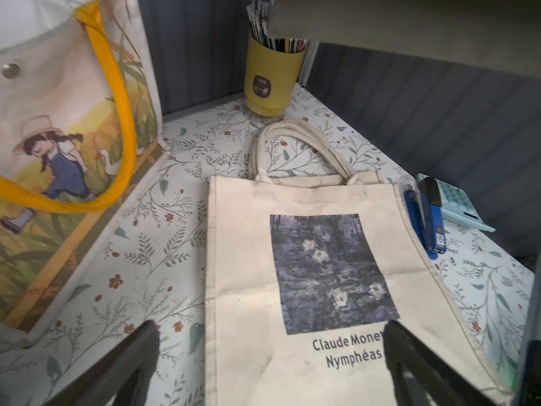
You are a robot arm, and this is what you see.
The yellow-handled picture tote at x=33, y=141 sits 20.8 cm from the camera.
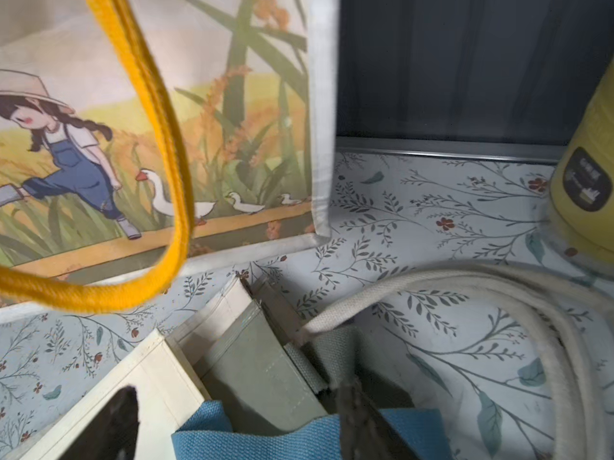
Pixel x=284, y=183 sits 21.0 cm from the camera.
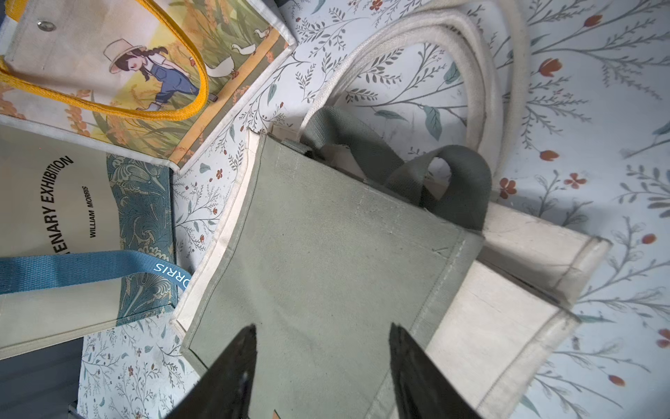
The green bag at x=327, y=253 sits 22.6 cm from the camera.
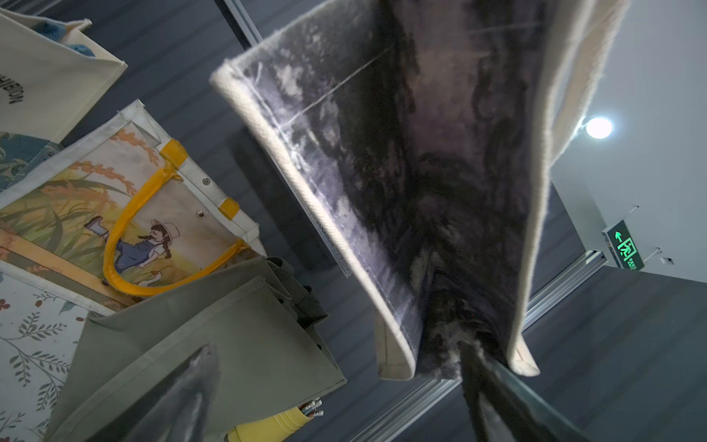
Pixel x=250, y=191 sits 59.0 cm from the camera.
